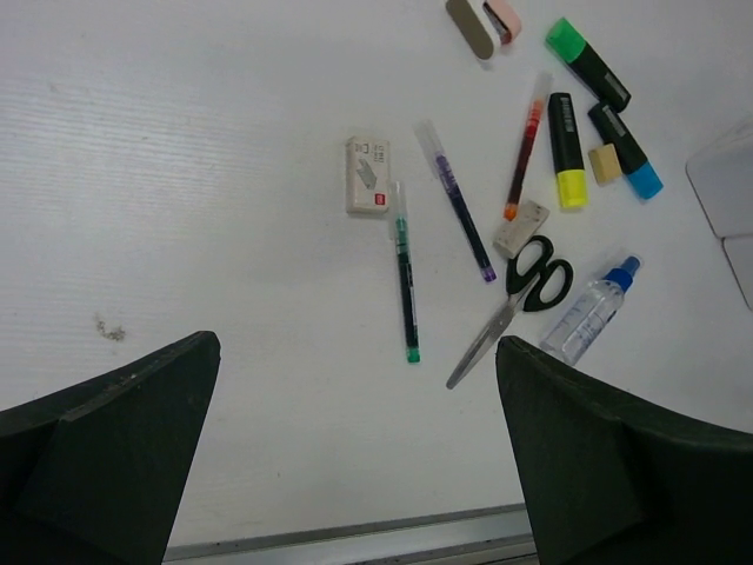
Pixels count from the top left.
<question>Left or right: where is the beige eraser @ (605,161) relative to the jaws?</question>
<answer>right</answer>
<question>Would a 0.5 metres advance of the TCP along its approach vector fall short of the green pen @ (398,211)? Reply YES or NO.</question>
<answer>NO</answer>
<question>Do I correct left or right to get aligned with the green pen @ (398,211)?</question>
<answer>right</answer>
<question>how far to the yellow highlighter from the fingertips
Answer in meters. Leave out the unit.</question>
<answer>0.353</answer>
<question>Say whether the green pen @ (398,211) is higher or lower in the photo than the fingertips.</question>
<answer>higher</answer>
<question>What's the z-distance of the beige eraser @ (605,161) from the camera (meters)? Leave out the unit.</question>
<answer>0.426</answer>
